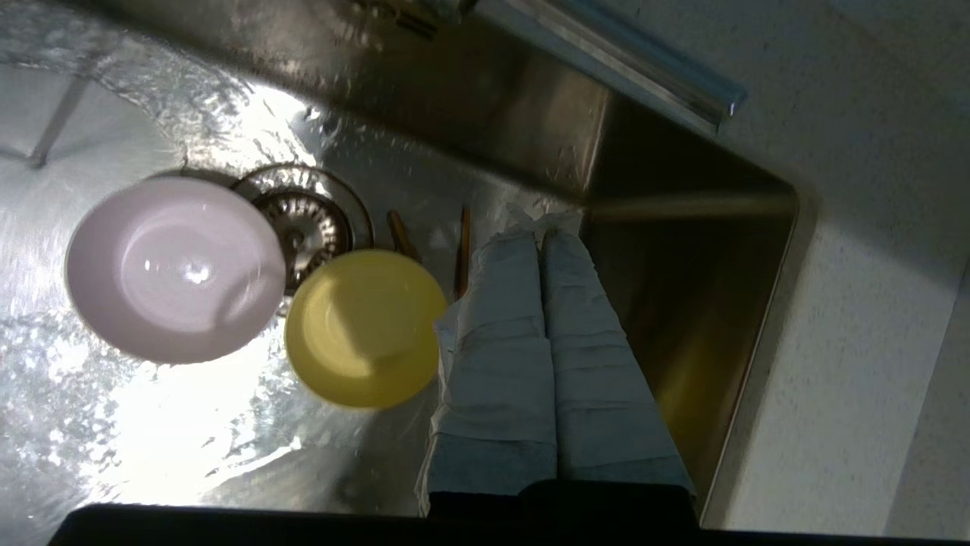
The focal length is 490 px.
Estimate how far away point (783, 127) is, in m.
0.263
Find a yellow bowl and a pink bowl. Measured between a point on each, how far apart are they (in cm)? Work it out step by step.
Yellow bowl: pixel (368, 302), depth: about 39.2 cm
Pink bowl: pixel (176, 268), depth: about 33.9 cm
Offset in the image plane: about 12.5 cm
Depth offset = 39.2 - 33.9 = 5.3 cm
Straight-line distance = sqrt(offset in the image plane^2 + depth offset^2) = sqrt(12.5^2 + 5.3^2) = 13.6 cm
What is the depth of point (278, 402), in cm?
38.3
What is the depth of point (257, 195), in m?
0.359
